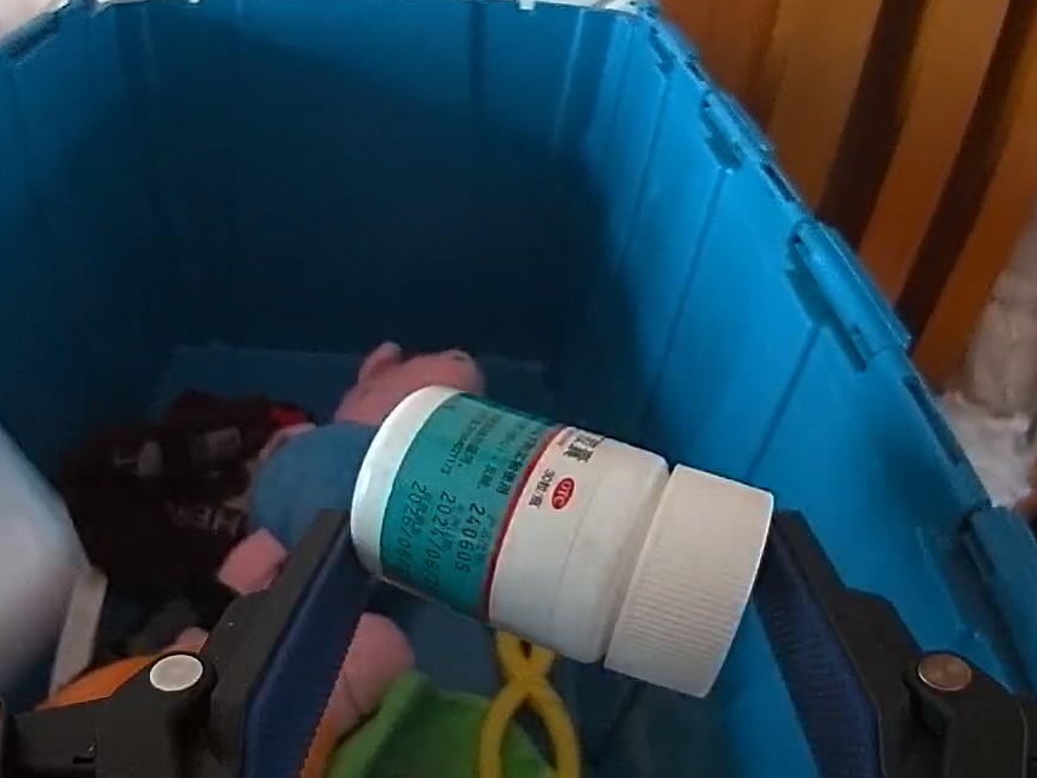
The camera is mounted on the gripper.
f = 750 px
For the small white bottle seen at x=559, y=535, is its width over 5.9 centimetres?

no

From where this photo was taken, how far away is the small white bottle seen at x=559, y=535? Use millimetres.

approximately 97 millimetres

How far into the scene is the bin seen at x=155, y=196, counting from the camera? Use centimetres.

approximately 49.6 centimetres

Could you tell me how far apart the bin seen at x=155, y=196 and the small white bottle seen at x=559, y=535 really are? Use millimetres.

approximately 518 millimetres

